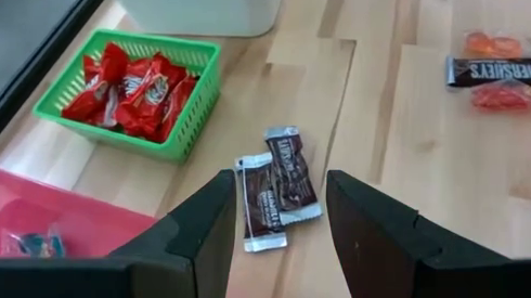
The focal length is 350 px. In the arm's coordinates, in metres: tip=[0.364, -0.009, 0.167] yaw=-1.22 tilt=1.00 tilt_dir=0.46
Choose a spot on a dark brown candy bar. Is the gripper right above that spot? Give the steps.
Dark brown candy bar: at (301, 208)
Going straight down, the gripper lands at: (305, 294)
Error right in the picture ≈ 0.004 m
Error up in the picture ≈ 0.056 m
Picture right, in the arm's axes = (cos(yaw), sin(yaw)) = (cos(-1.22), sin(-1.22)) = (0.344, -0.939)
Picture up, in the arm's axes = (-sin(yaw), cos(yaw)) = (0.939, 0.344)
Move = error right · picture right + error up · picture up = 0.004 · (0.344, -0.939) + 0.056 · (0.939, 0.344) = (0.054, 0.016) m
Goal = tip + move = (0.364, -0.009) + (0.054, 0.016) = (0.418, 0.007) m
Length of the move = √(0.054² + 0.016²) = 0.056 m
Lined up (within 0.02 m)? 0.056 ≥ 0.02, so no
